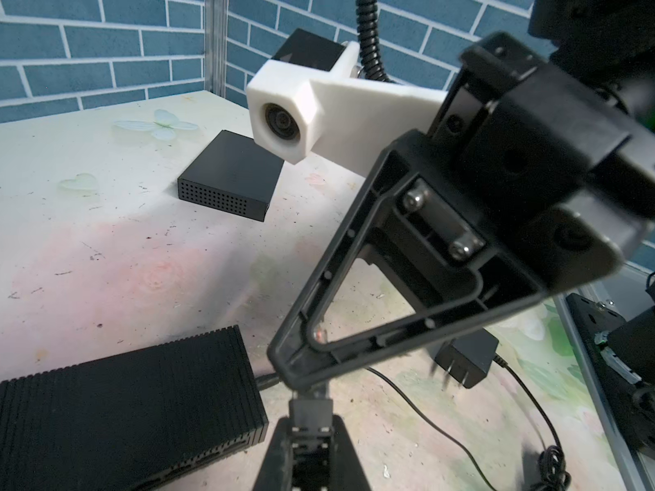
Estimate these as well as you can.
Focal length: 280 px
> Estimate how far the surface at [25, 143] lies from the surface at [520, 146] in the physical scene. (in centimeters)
46.4
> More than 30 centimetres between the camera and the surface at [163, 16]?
Yes
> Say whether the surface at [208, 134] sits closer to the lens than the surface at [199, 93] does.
Yes
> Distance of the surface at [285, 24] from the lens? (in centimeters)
56.9
